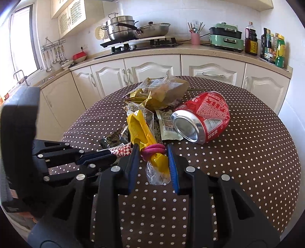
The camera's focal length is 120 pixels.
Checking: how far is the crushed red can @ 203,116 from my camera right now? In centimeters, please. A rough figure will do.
Around 15 cm
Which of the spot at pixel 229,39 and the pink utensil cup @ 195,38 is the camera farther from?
The pink utensil cup @ 195,38
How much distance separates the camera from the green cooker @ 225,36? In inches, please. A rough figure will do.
Around 19 in
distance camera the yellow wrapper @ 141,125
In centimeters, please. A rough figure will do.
Around 12 cm
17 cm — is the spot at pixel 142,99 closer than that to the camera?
No
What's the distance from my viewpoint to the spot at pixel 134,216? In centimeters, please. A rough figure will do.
Around 10 cm
